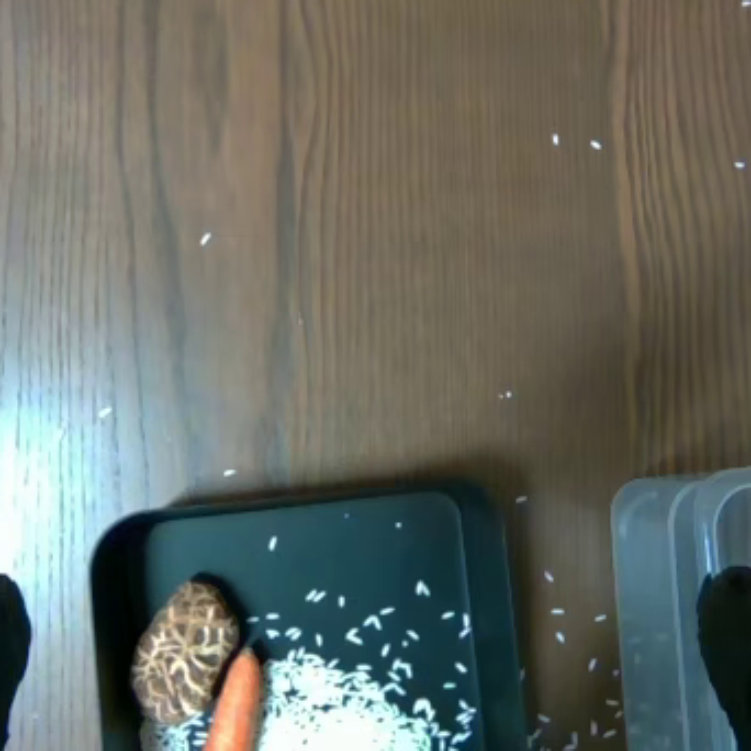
**Distance from the end of the fingers to the black tray seen at x=367, y=543, please. Round it. Answer in a sentence.**
The fingertips are 28cm from the black tray seen at x=367, y=543.

